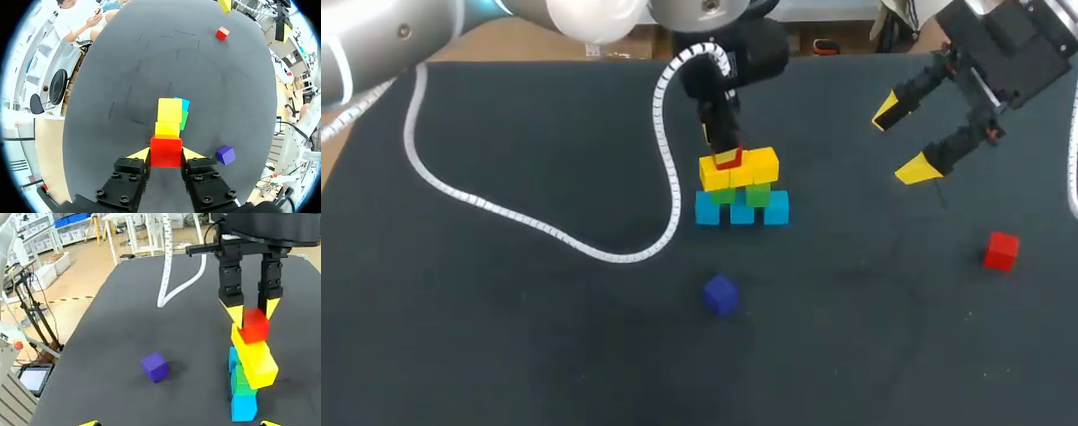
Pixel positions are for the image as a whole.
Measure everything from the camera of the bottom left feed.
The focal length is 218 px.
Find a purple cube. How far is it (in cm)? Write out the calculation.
Position in the image: (153, 368)
Endpoints: (145, 357), (165, 377)
Size in pixels = √((165 - 145)² + (377 - 357)²) = 28 px
Real size ≈ 4.4 cm
Distance = focal length × real size / size in pixels = 218 × 4.4 / 28 = 34.3 cm
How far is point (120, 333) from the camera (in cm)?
43.5
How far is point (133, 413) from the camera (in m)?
0.306
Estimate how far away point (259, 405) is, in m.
0.298
